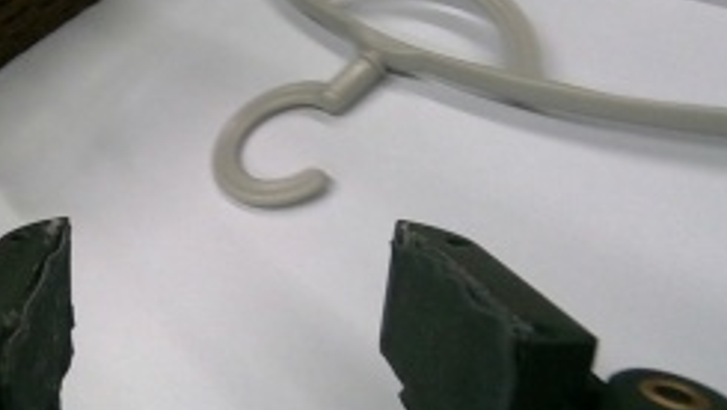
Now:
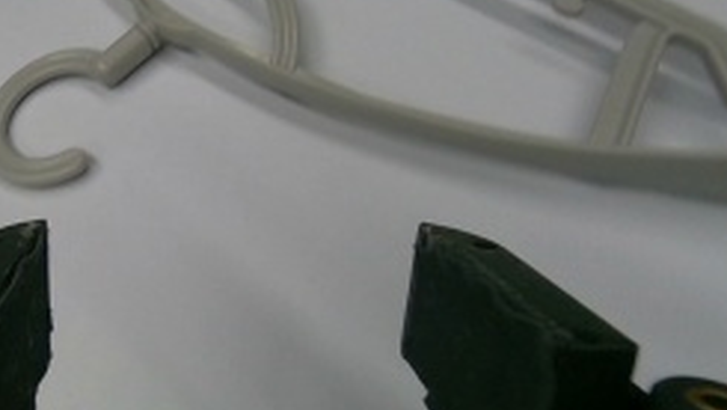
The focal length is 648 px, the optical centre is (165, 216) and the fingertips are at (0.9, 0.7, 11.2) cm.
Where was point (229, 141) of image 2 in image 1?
[470, 153]
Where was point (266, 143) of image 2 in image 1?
[510, 152]
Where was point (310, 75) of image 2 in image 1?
[538, 79]
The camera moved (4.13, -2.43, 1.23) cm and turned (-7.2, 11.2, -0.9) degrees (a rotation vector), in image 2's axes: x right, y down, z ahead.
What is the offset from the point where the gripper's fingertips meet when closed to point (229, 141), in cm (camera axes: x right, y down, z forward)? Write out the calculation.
In image 1: (470, 153)
Lens distortion: small
With the camera's turn undone = (470, 153) rotated by (7.2, -11.2, 0.9) degrees = (332, 80)
Shift in x = 332 - 229 = 103 px
Pixels from centre = 332 - 165 = 167 px
Depth = (focal length * move right - pixels from centre * move ahead) / shift = (648 * 4.13 - 167 * 1.23) / 103 = (2676.24 - 205.41) / 103 = 2470.83 / 103 = 24.0 cm
Right of the camera = (x - centre x) * depth / focal length = (229 - 165) * 24.0 / 648 = 2.4 cm
Down from the camera = (y - centre y) * depth / focal length = (141 - 216) * 24.0 / 648 = -2.8 cm
From the fingertips = (right, down, depth) - fingertips = (2.4, -2.8, 24.0) - (0.9, 0.7, 11.2) = (1.5, -3.5, 12.8) cm
Would closing now pinch that exact spot? no
